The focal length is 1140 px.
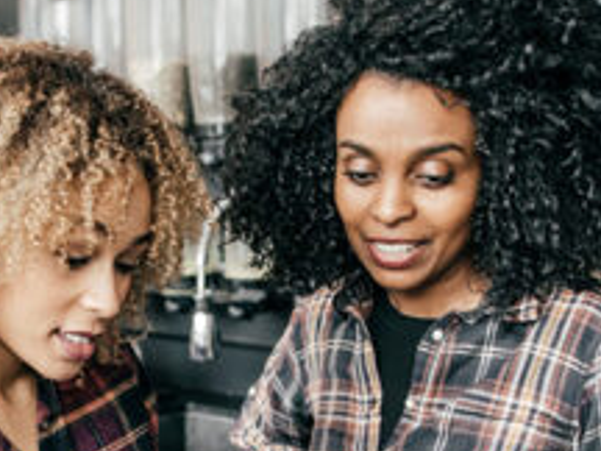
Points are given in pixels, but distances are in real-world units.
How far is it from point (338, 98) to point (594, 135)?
0.32 meters

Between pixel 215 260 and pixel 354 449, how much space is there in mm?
1148

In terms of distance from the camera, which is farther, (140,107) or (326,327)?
(326,327)

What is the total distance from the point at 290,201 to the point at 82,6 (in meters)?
1.57

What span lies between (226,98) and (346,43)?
1094 millimetres

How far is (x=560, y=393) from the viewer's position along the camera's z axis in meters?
1.30

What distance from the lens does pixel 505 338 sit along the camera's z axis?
1.36 metres

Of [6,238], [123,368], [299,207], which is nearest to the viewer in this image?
[6,238]

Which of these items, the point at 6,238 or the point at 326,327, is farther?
the point at 326,327

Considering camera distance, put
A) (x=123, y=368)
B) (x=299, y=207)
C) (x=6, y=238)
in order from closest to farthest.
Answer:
(x=6, y=238) → (x=123, y=368) → (x=299, y=207)

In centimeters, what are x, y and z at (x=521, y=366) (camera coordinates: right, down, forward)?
(25, 16, 133)

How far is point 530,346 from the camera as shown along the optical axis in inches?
52.5

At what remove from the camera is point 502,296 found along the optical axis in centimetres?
136

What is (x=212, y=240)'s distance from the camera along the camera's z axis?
8.29 feet

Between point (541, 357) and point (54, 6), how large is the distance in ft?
7.08

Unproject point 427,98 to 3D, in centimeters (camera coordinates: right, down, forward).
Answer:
(14, -14, 133)

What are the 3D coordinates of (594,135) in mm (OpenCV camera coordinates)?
(354, -107, 1426)

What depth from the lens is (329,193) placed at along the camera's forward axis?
5.19ft

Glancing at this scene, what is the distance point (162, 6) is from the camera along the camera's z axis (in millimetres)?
2772

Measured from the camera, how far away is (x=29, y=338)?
113 centimetres

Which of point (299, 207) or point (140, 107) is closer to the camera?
point (140, 107)

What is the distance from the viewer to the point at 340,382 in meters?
1.48

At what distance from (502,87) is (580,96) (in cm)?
11
